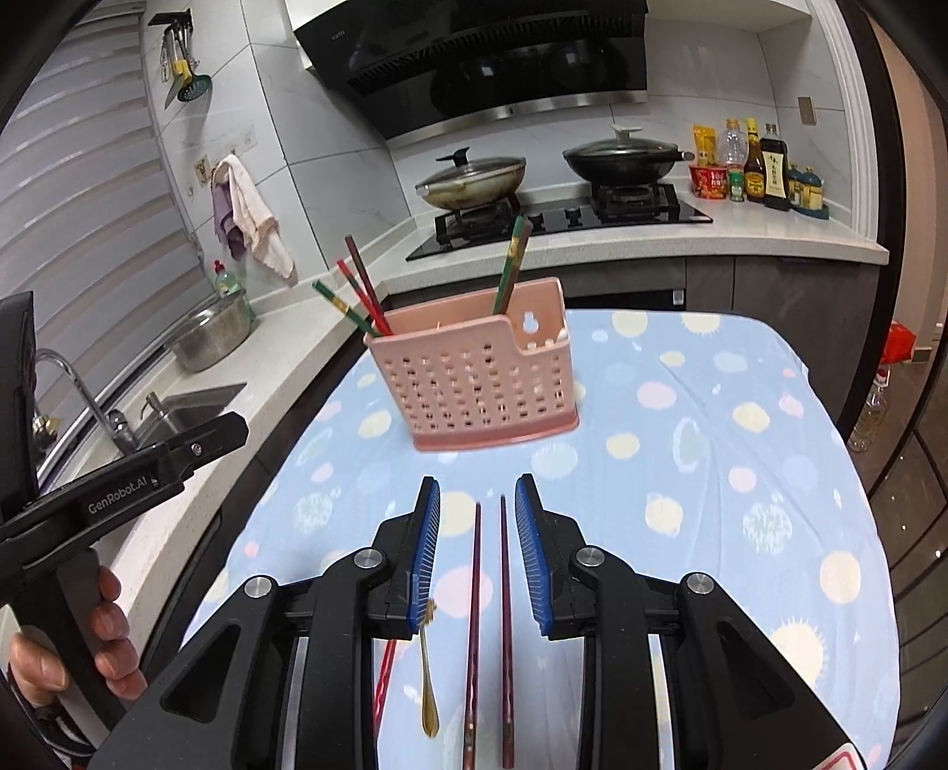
Please identify which of the small gold spoon located at (428, 676) and the pink perforated utensil holder located at (477, 377) is nearest the camera.
1. the pink perforated utensil holder
2. the small gold spoon
2
What is the depth value of the blue dotted cloth located at (711, 474)?
1. 0.417m
2. 0.280m
2
What's the as-the-crow-flies distance from the blue dotted cloth located at (711, 474) to the pink perforated utensil holder located at (477, 377)?
1. 0.515m
2. 0.237m
2
